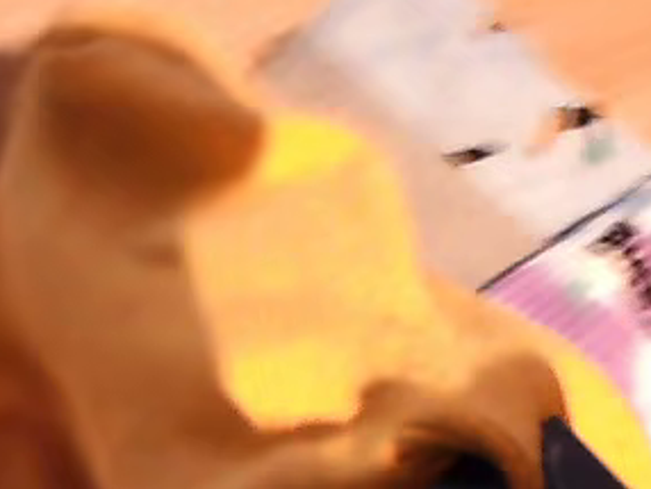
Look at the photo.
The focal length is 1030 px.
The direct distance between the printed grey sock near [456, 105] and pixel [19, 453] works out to 14.5 cm.
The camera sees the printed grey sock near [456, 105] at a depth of 29.5 cm.
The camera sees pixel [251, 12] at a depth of 30.1 cm.
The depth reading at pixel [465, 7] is 29.9 cm.
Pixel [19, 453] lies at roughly 24.2 cm from the camera.
